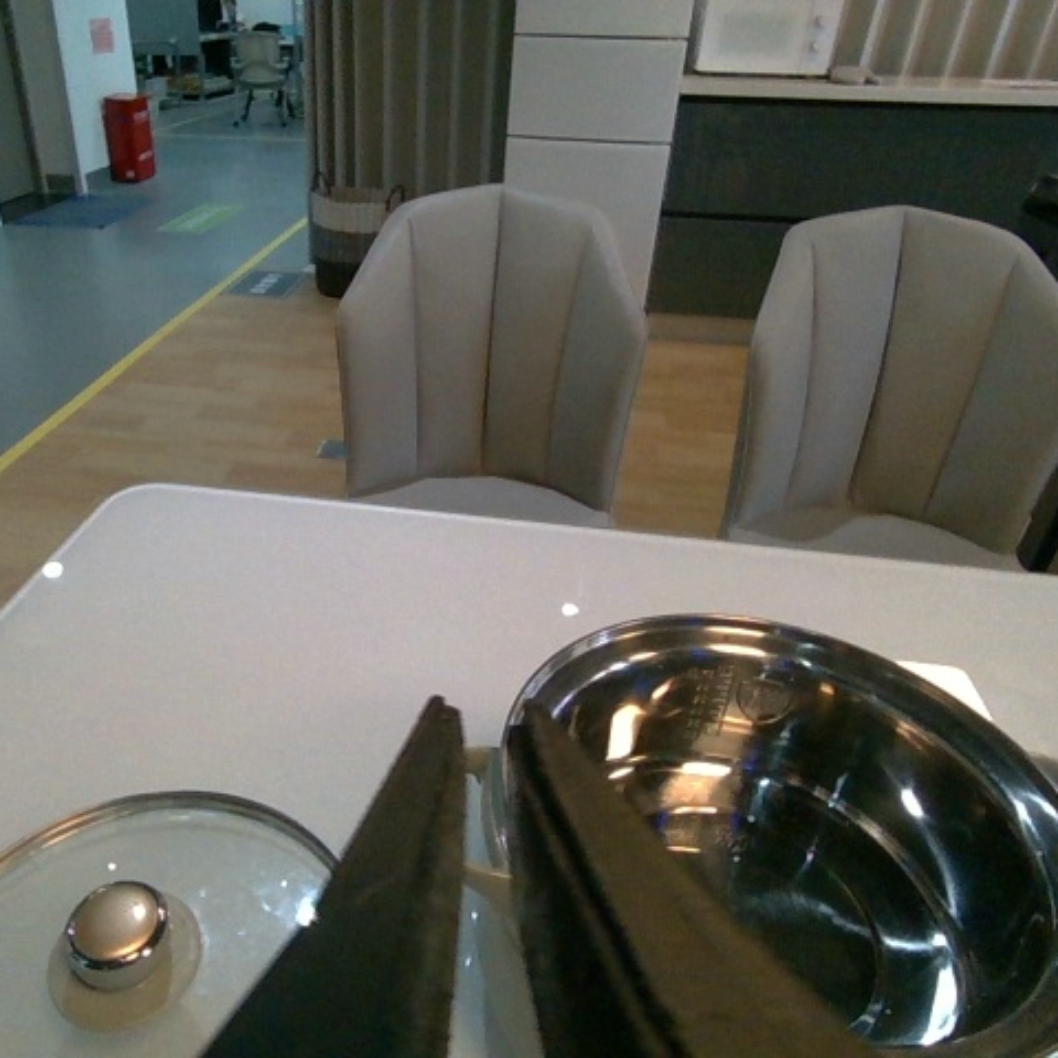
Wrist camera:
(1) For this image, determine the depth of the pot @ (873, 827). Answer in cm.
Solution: ~41.9 cm.
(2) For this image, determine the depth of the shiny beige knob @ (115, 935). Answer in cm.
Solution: ~38.5 cm.
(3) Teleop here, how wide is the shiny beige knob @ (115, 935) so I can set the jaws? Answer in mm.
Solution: ~44 mm.
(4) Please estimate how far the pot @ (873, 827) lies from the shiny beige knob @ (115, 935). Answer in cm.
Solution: ~35.6 cm.
